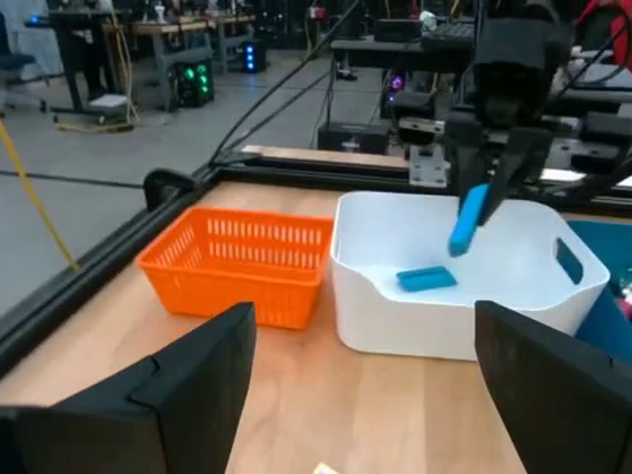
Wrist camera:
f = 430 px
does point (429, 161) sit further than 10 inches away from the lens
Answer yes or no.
yes
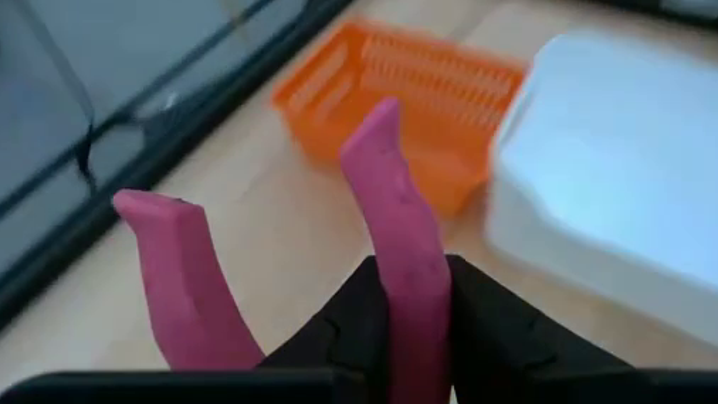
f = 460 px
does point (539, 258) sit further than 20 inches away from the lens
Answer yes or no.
no
